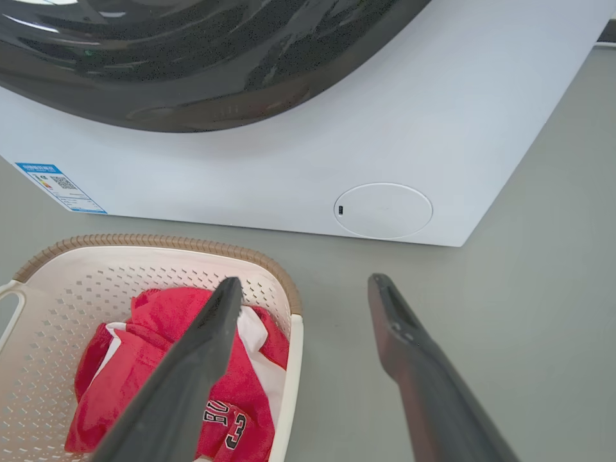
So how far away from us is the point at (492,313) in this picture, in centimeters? I'd estimate 37.0cm.
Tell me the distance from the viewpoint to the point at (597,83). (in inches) Depth: 21.2in.
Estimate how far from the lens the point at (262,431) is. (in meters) About 0.295m from the camera.
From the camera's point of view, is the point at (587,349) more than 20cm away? Yes.
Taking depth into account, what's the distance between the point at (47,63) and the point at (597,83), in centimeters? The distance is about 77.5cm.
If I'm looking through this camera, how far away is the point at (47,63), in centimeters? I'd say 19.9cm.
